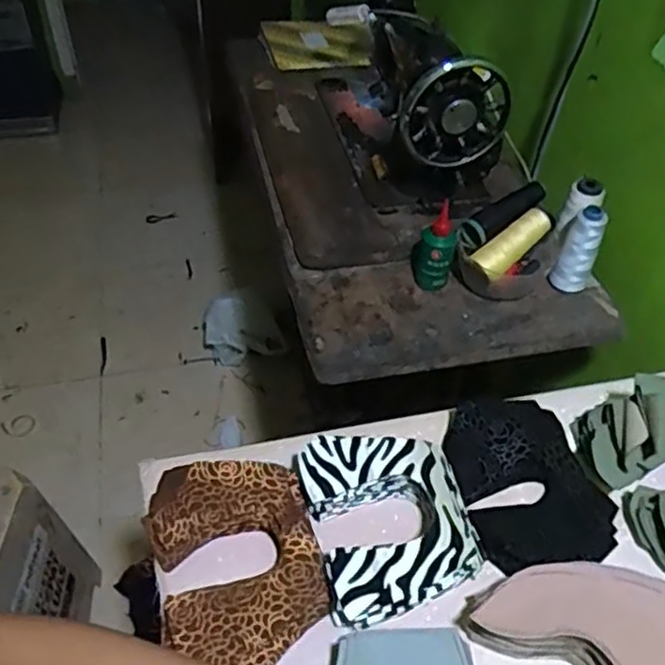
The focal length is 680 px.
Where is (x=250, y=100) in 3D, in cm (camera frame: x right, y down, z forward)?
(-13.1, -37.0, 107.7)

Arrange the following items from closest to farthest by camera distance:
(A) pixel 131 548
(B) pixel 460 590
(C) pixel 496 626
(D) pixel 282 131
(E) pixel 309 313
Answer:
1. (C) pixel 496 626
2. (B) pixel 460 590
3. (E) pixel 309 313
4. (D) pixel 282 131
5. (A) pixel 131 548

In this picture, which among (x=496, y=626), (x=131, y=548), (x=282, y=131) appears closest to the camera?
(x=496, y=626)

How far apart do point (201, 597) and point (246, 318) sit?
1.085 m

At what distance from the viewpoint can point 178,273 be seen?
181.2cm

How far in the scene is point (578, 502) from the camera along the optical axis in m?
0.619

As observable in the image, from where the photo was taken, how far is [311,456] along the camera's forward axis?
607 millimetres

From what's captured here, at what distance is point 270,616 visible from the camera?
1.758 feet

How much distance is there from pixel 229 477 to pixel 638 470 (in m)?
0.377

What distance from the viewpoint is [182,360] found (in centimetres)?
167.1

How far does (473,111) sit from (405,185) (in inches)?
6.26

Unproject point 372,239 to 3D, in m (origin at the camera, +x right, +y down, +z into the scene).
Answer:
(0.051, -0.118, 0.856)

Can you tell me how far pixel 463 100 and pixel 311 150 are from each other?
10.98 inches

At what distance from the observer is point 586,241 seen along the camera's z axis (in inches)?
31.09

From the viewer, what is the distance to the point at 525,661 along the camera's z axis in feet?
1.776

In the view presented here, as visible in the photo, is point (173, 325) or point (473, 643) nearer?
point (473, 643)

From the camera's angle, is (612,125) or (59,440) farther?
(59,440)

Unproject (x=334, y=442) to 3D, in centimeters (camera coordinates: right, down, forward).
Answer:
(0.2, 10.1, 61.9)

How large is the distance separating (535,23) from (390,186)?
0.326 m

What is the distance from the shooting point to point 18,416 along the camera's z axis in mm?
1526

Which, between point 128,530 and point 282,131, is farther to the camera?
point 128,530

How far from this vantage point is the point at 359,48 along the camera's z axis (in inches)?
48.39

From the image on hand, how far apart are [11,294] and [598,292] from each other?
147.7 cm
